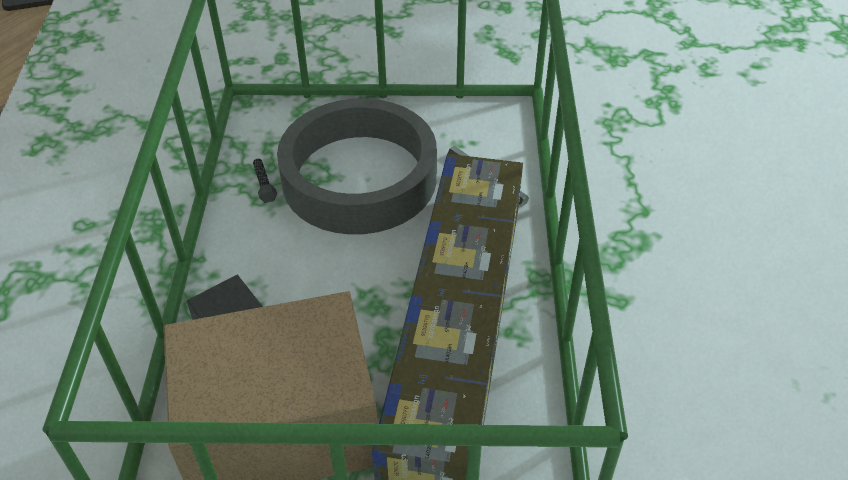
what depth is point 360,454 at
[A] 15.6 inches [B] 9.8 inches
Answer: [A]
Can you estimate how far point 114,406 is from the bolt at 265,186?
[A] 8.7 inches [B] 3.0 inches [C] 4.3 inches [D] 6.1 inches
Answer: [D]
Please tell me the depth of the box at 452,316 as seen from the camera.
[A] 16.6 inches [B] 8.9 inches [C] 4.8 inches
Answer: [A]
